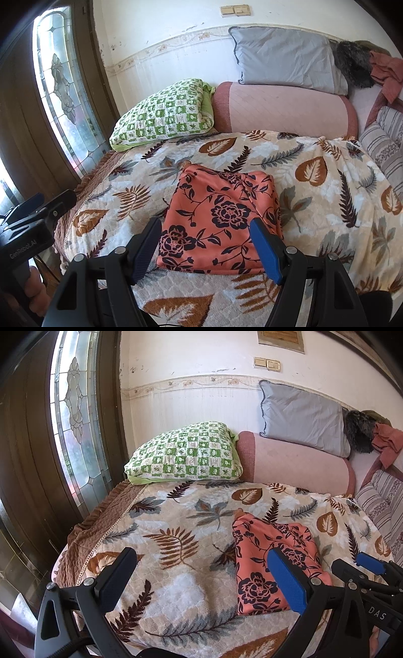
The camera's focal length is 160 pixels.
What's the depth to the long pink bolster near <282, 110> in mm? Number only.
591

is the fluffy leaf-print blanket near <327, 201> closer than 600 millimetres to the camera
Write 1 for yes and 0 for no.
1

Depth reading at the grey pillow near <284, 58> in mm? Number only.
524

